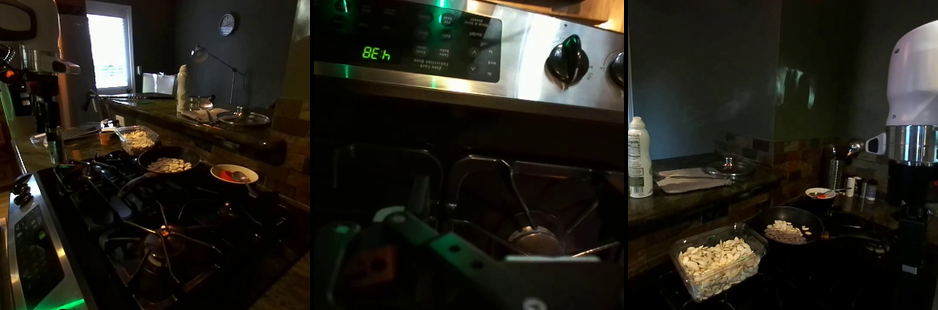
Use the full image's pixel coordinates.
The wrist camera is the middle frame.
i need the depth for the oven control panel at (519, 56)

Its depth is about 344 mm.

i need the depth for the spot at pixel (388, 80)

Its depth is about 307 mm.

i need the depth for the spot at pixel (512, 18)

Its depth is about 349 mm.

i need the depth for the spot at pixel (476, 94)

Its depth is about 326 mm.

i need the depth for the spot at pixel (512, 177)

Its depth is about 350 mm.

